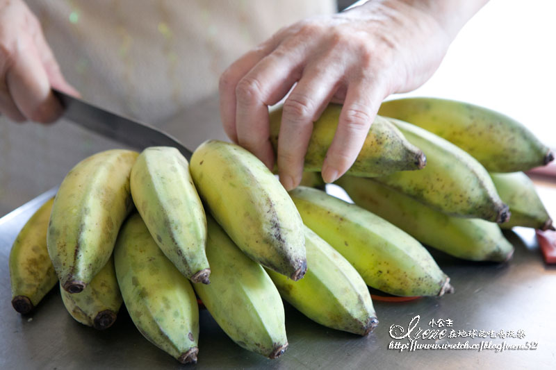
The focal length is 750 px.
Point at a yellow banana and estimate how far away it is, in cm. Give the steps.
Pixel: (430, 222)
Endpoints: (337, 183), (511, 255)
Apparent size = √((511 − 337)² + (255 − 183)²) = 188 px
Real size ≈ 12.1 cm
Distance = focal length × real size ÷ apparent size = 750 × 12.1 ÷ 188 = 48.3 cm
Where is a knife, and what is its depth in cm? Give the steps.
Pixel: (117, 125)
Endpoints: (54, 94), (192, 153)
Apparent size = √((192 − 54)² + (153 − 94)²) = 150 px
Real size ≈ 11.3 cm
Distance = focal length × real size ÷ apparent size = 750 × 11.3 ÷ 150 = 56.5 cm
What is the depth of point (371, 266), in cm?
43.9
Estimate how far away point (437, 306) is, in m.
0.45
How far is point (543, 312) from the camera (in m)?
0.45
